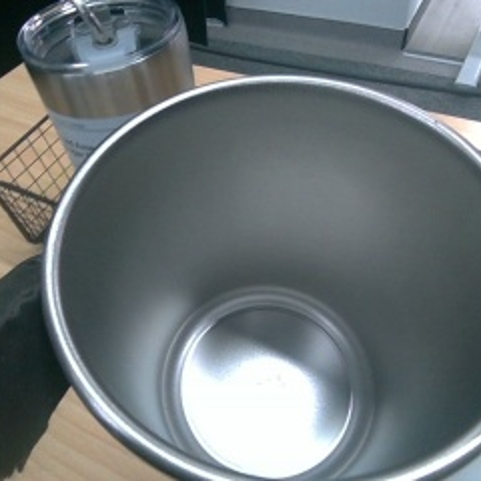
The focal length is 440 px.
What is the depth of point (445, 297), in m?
0.088
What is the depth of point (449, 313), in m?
0.086
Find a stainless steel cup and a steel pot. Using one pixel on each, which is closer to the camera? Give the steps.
Stainless steel cup: at (103, 79), depth ≈ 21.0 cm
Steel pot: at (297, 311), depth ≈ 11.9 cm
Depths: 11.9 < 21.0
Answer: steel pot
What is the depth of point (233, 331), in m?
0.118
